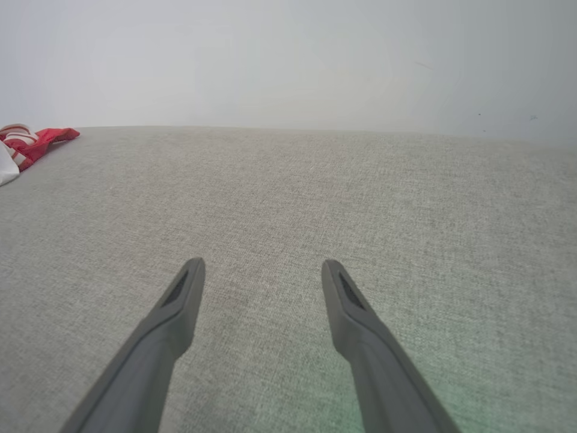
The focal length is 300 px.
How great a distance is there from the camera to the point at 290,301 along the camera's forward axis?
12.9cm

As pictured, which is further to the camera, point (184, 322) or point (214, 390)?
point (214, 390)

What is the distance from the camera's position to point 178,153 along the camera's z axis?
0.281 meters

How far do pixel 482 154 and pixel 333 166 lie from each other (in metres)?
0.099

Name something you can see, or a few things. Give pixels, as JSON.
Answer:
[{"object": "pale wall", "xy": [261, 59]}]

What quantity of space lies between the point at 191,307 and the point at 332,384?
0.189ft

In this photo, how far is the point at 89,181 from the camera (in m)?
0.256

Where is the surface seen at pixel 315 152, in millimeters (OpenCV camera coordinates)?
(21, -51, 246)

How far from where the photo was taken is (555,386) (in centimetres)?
9.4

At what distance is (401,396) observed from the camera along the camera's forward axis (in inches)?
2.36

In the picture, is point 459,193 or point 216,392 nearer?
point 216,392

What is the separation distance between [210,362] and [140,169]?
0.686 feet

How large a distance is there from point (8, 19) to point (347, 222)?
0.860m

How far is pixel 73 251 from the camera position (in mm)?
176

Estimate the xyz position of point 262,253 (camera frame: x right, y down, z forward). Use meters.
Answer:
(-0.014, 0.019, 0.155)

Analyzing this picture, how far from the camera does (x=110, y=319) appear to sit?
13.3 centimetres

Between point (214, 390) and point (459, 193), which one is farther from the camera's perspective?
point (459, 193)

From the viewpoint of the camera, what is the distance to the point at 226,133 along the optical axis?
1.027 ft
